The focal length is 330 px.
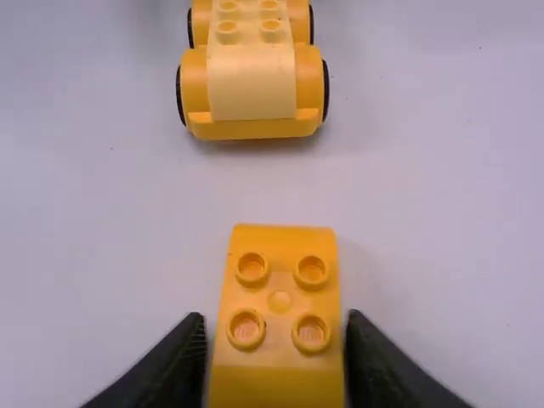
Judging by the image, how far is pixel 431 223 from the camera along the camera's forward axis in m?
0.126

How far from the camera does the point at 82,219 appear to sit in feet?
0.418

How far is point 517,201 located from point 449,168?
0.028 meters

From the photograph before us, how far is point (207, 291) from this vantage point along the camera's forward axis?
11.2 centimetres

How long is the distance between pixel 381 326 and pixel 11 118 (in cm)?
18.8

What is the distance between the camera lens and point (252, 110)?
0.414 feet

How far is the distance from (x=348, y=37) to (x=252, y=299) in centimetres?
17.3

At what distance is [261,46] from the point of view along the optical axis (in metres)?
0.124

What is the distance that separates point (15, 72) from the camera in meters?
0.180

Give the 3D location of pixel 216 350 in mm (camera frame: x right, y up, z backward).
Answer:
(-14, -35, -82)

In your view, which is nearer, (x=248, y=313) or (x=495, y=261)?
(x=248, y=313)

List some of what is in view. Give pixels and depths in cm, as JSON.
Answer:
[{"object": "orange block", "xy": [280, 303], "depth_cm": 8.9}]

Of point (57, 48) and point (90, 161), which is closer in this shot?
point (90, 161)

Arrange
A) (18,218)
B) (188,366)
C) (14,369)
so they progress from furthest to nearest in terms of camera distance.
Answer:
(18,218) → (14,369) → (188,366)

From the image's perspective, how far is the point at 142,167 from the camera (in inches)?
5.58

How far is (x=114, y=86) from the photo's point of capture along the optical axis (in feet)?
0.568

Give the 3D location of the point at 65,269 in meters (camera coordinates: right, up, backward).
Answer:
(-0.073, -0.022, -0.116)

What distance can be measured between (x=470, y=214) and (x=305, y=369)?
91mm
